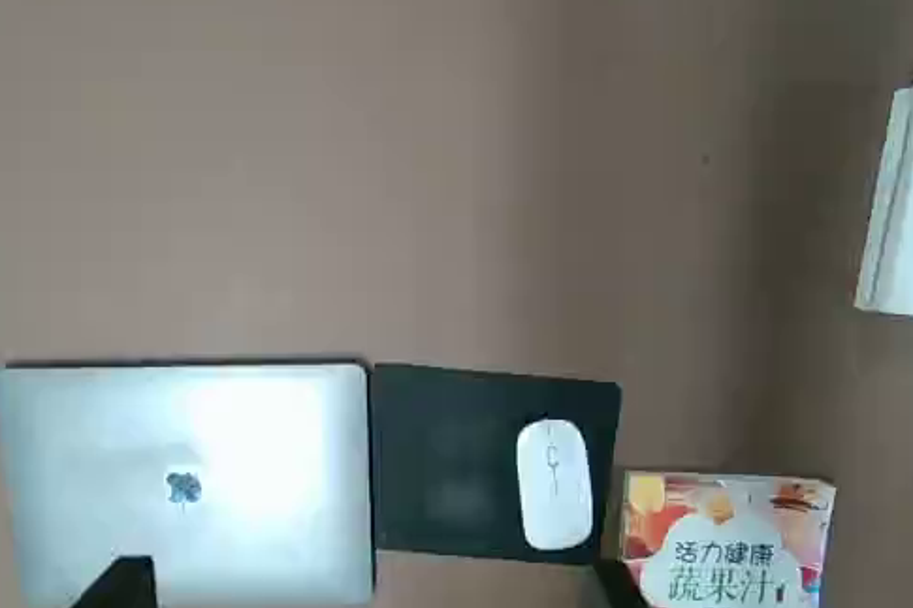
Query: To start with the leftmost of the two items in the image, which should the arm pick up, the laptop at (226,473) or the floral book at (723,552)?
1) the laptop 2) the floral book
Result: 1
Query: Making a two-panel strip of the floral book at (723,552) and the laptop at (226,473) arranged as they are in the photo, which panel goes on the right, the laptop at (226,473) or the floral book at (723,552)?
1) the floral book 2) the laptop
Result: 1
